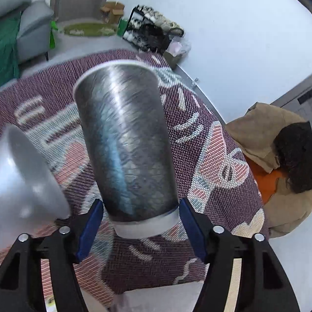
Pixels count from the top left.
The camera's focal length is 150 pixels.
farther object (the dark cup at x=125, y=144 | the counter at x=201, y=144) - the counter
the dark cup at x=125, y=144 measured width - 62 mm
